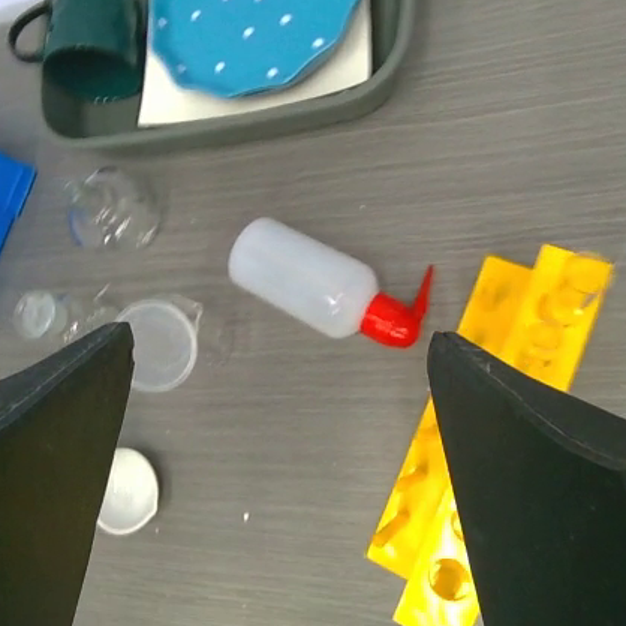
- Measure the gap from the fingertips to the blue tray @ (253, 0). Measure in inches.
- 16.7 in.
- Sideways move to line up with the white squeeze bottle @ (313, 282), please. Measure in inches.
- 0.8 in right.
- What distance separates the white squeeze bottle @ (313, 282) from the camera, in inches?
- 16.5 in.
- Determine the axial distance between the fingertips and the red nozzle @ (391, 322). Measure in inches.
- 5.9 in.
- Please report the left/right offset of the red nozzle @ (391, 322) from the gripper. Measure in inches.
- 2.9 in right.
